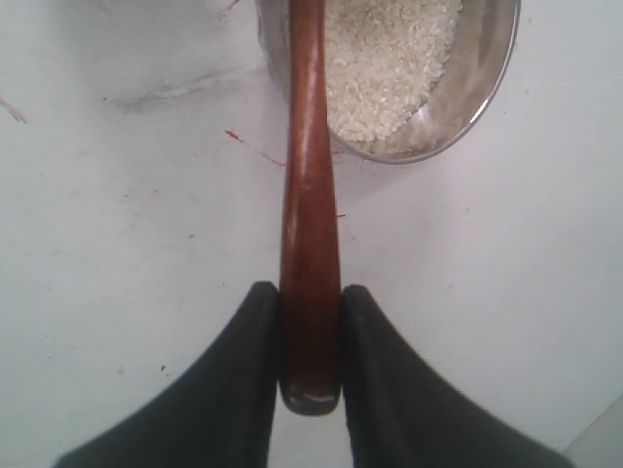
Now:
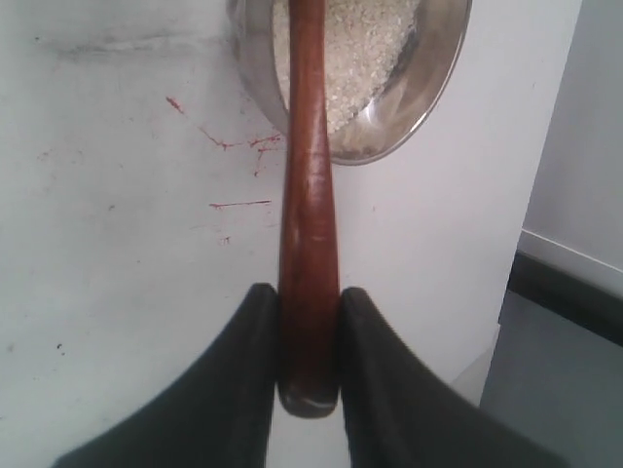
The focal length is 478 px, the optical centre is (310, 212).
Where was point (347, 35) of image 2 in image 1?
[388, 36]
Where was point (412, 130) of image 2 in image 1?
[476, 117]
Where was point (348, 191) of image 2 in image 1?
[431, 195]
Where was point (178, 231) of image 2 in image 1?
[256, 253]
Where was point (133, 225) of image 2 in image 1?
[212, 251]
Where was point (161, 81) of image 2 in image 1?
[217, 116]
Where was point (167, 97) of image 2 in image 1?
[226, 130]
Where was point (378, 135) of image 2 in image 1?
[439, 129]
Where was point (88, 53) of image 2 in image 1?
[149, 103]
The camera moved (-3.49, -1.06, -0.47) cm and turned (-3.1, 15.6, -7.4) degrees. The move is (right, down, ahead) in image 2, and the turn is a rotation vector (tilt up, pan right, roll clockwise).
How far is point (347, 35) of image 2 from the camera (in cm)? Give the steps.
Match in image 1: (388, 36)
Lens distortion: small
With the camera's turn undone = (388, 36) rotated by (3.1, -15.6, 7.4) degrees = (281, 12)
Shift in x = 281 − 347 = -66 px
Pixels from centre = 281 − 310 = -29 px
Depth = (focal length × move right − pixels from centre × move ahead) ÷ shift = (478 × (-3.49) − (-29) × (-0.47)) ÷ (-66) = (-1668.22 − 13.63) ÷ (-66) = -1681.85 ÷ (-66) = 25.5 cm
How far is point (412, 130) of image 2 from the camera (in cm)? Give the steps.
Match in image 1: (476, 117)
Lens distortion: small
With the camera's turn undone = (476, 117) rotated by (3.1, -15.6, 7.4) degrees = (353, 109)
Shift in x = 353 − 412 = -59 px
Pixels from centre = 353 − 310 = 43 px
Depth = (focal length × move right − pixels from centre × move ahead) ÷ shift = (478 × (-3.49) − 43 × (-0.47)) ÷ (-59) = (-1668.22 − (-20.21)) ÷ (-59) = -1648.01 ÷ (-59) = 27.9 cm
